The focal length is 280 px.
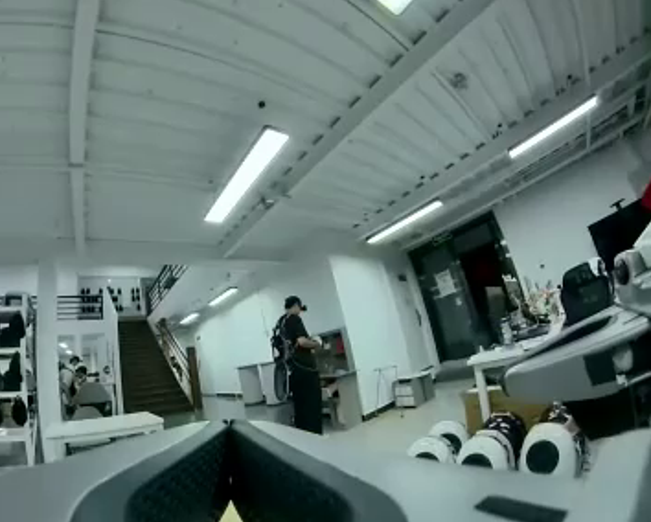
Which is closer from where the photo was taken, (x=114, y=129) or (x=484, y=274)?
(x=114, y=129)

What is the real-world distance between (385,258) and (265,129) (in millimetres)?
4164

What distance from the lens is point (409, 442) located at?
8.560 ft

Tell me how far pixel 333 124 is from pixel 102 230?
291.4 centimetres

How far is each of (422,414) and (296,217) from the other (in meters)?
3.151

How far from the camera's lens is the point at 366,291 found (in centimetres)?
469.9

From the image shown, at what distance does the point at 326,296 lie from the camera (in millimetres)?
4284

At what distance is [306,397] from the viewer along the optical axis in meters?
2.861

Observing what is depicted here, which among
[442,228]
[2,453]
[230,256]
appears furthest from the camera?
[442,228]

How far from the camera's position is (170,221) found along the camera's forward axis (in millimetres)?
3073

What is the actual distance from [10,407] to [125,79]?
3031mm

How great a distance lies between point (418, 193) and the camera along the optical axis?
428.8 centimetres

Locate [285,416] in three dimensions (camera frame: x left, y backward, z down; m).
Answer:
(0.478, -3.811, 2.328)

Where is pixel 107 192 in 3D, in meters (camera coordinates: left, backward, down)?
(2.099, -2.170, -0.761)

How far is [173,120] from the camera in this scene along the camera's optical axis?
185.0 centimetres

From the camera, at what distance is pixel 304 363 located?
9.687 feet

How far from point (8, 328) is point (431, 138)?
4.907m

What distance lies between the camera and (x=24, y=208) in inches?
69.03

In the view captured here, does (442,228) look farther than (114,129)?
Yes

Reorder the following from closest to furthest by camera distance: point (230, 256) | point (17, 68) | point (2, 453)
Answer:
point (17, 68)
point (2, 453)
point (230, 256)

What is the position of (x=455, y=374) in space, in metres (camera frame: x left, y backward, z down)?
(-2.498, -5.064, 2.005)

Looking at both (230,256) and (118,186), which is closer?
(118,186)

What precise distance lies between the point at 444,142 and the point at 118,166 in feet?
11.701
